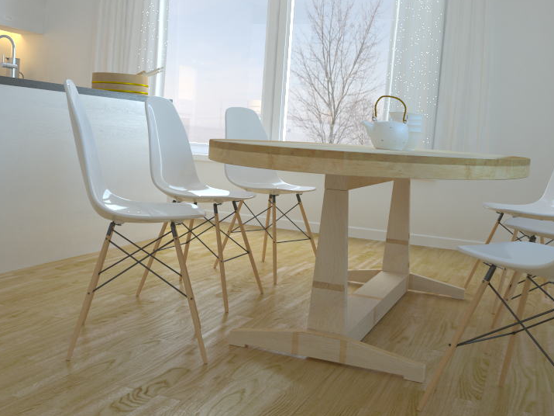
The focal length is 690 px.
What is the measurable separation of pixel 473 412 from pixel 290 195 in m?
3.57

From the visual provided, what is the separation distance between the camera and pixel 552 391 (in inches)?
89.8

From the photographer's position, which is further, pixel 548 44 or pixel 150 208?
pixel 548 44

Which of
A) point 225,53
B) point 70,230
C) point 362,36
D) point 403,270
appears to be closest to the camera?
point 403,270

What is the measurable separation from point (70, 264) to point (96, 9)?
3.17m

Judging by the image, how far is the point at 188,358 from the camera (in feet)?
7.55

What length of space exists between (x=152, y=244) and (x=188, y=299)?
7.13 ft

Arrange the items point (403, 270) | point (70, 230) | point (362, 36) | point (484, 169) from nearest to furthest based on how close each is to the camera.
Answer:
point (484, 169) → point (403, 270) → point (70, 230) → point (362, 36)

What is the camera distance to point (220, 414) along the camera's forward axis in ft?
6.17

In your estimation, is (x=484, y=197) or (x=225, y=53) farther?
(x=225, y=53)

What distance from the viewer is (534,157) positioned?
4.88 meters

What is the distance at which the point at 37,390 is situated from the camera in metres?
1.94

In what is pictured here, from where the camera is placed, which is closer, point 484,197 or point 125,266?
point 125,266

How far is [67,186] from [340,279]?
194 cm

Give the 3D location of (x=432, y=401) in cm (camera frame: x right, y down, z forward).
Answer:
(46, 57, 211)

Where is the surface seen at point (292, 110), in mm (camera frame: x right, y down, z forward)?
(126, -793, 5559)

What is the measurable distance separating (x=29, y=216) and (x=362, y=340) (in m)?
1.82

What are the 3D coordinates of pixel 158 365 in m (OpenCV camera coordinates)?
(-0.38, 0.50, 2.22)

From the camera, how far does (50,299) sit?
114 inches

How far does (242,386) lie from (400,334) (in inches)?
36.2

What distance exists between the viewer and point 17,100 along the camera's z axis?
3.26 metres

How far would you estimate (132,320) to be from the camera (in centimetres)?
269

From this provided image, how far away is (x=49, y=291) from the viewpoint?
303 centimetres
